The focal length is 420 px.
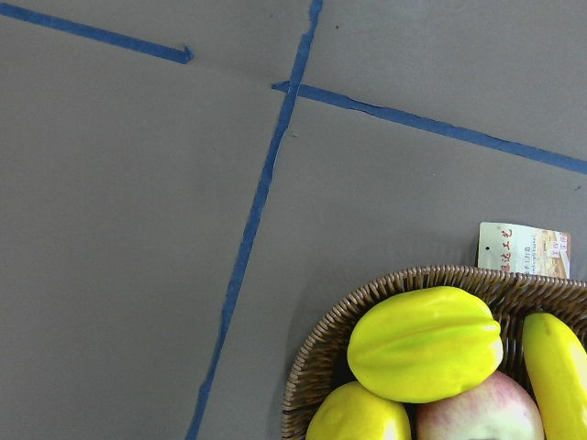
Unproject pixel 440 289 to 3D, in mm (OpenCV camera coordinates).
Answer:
(102, 50, 297)

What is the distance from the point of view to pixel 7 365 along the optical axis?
0.35 metres

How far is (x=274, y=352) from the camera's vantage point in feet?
1.13

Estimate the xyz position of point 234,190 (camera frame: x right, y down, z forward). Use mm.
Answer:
(-49, -23, 348)

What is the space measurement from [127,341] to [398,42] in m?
0.33

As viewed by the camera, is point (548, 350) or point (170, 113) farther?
point (170, 113)

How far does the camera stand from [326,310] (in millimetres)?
344

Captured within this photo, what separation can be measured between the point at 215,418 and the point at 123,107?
26.7 centimetres

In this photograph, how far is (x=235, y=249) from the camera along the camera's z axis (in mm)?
348

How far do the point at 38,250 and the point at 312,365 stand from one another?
0.24 m

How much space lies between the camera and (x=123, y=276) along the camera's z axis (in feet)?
1.15

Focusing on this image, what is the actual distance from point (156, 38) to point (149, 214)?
5.75 inches

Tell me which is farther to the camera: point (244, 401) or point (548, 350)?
point (244, 401)

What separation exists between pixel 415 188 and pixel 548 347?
5.73 inches

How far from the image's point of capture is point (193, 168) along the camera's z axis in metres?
0.35

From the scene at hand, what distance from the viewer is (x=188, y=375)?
1.142ft

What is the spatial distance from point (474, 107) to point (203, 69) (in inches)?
8.81

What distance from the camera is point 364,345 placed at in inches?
11.19

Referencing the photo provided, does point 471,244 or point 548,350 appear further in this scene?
point 471,244

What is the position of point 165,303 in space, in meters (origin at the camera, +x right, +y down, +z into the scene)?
(-0.106, 0.070, 0.349)

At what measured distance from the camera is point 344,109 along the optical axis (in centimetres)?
34.6
